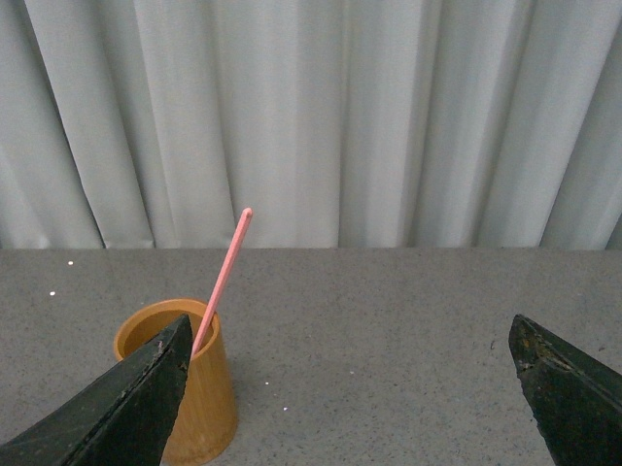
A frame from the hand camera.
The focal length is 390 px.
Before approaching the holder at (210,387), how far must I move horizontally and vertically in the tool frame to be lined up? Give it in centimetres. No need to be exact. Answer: left by 9 cm, down by 19 cm
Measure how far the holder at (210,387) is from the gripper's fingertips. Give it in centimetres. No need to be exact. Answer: approx. 25 cm
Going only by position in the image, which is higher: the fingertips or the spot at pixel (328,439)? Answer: the fingertips
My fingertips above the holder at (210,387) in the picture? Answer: yes
